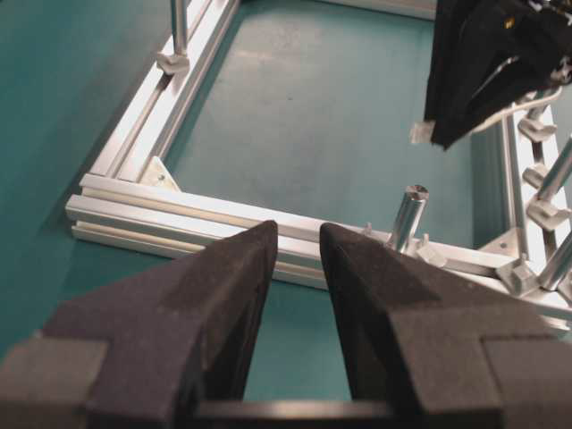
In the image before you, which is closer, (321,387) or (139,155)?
(321,387)

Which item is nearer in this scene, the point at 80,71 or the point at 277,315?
the point at 277,315

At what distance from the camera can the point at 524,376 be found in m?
0.066

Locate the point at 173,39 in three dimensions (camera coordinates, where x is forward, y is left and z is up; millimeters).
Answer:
(428, 77, 129)

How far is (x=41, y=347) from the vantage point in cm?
7.1

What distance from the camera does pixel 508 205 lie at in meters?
0.387

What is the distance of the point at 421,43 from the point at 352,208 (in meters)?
0.224

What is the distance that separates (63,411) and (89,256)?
0.301 meters

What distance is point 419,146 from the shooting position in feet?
1.427

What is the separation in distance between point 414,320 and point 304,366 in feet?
0.815

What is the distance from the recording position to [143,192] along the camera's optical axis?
34.8cm

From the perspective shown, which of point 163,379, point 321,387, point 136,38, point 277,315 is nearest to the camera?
point 163,379

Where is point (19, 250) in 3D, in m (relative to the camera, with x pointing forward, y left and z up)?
(0.349, 0.158, -0.024)

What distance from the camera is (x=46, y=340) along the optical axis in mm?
72

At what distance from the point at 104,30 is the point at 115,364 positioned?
492mm

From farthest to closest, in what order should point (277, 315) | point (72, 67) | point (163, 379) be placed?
point (72, 67) > point (277, 315) > point (163, 379)

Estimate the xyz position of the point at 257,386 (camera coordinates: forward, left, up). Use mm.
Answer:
(303, 10, -94)

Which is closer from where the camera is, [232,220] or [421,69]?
[232,220]

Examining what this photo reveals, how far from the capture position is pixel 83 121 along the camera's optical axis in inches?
16.84

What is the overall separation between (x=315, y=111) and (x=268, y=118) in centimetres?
3.9

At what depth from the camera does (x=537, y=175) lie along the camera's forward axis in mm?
372

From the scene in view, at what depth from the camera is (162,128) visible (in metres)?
0.393
